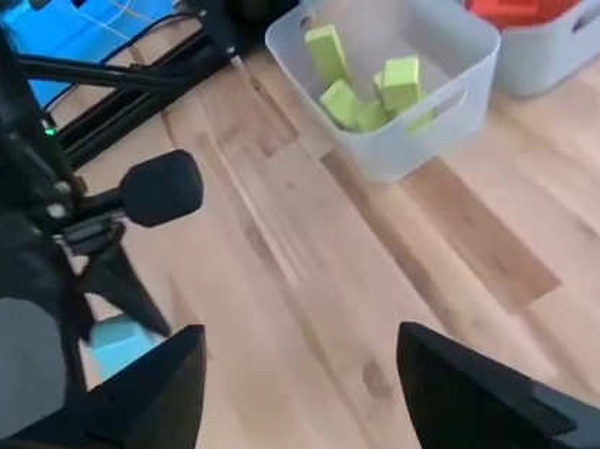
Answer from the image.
**Is the green block @ [322, 42] right of the gripper or left of it?**
right

**Would you say the end effector should go up or down, in its camera view, to point directly at the green block @ [322, 42]?**
up

